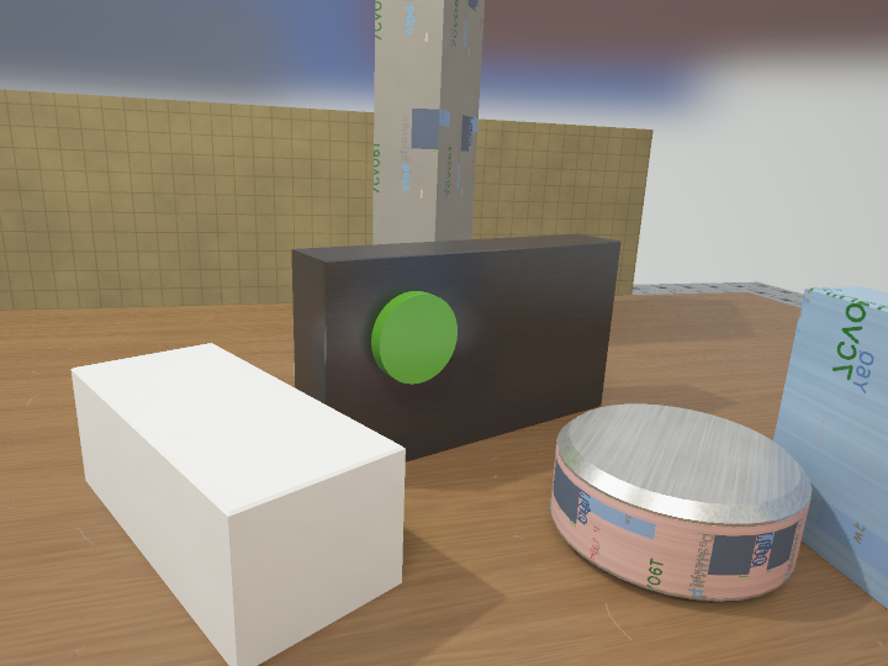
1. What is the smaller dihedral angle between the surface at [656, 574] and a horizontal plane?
approx. 90°
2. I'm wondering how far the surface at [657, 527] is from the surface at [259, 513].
approx. 4.6 in
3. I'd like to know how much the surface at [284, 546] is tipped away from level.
approx. 90°
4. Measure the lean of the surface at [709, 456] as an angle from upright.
approx. 90°
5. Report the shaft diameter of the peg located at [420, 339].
approx. 1.5 in
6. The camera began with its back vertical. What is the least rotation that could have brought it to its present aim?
approx. 16°
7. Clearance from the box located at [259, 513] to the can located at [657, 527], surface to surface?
approx. 2.3 in
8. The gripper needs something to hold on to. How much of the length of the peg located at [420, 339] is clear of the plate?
approx. 0.3 in
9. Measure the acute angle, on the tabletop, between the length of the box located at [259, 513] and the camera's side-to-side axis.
approx. 46°
